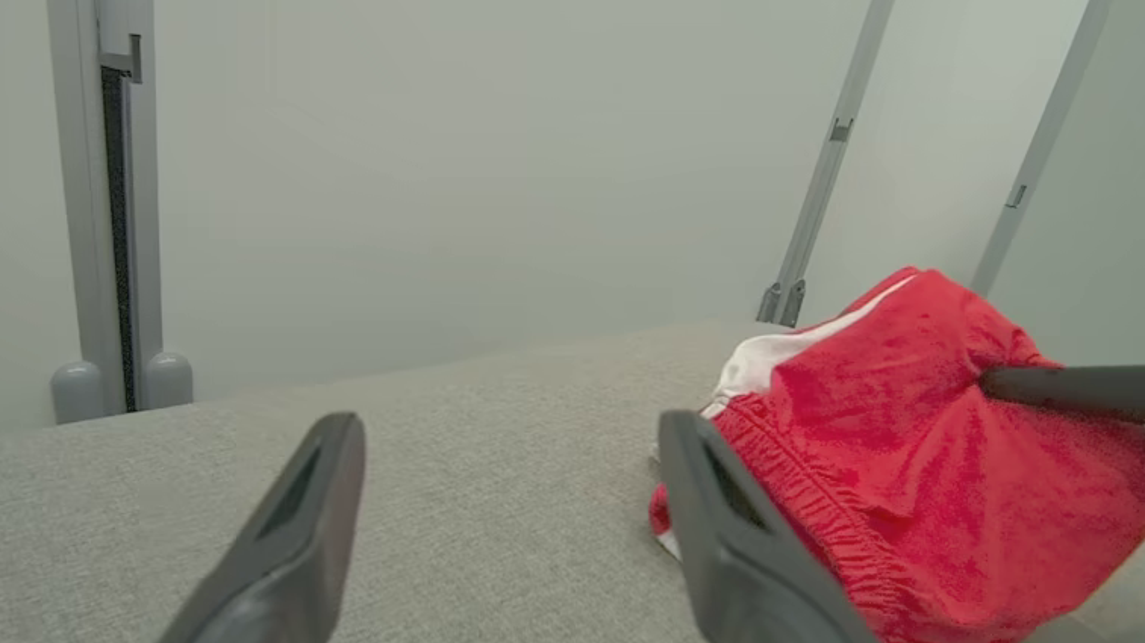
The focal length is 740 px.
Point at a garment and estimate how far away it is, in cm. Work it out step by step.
Position in the image: (968, 501)
Edge pixels: (844, 314), (1074, 607)
Span in pixels = sqrt((1074 - 844)**2 + (607 - 314)**2) = 372 px
Physical span ~ 13.0 cm
Depth = focal length * physical span / span in pixels = 740 * 13.0 / 372 = 25.9 cm
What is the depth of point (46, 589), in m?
0.230
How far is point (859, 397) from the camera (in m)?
0.290
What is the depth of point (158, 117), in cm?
57.5
